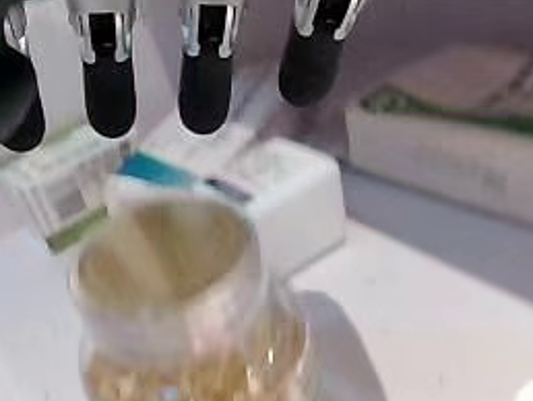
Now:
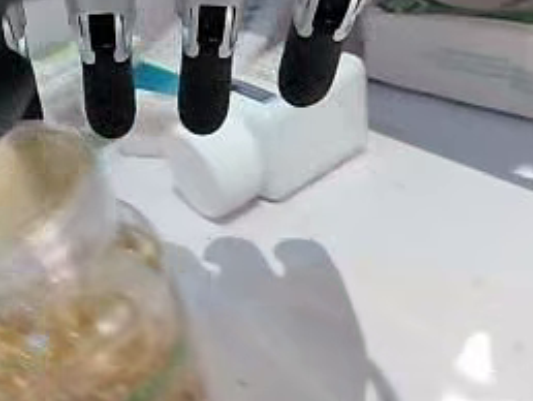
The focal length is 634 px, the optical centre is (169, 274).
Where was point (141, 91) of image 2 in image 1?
[136, 176]
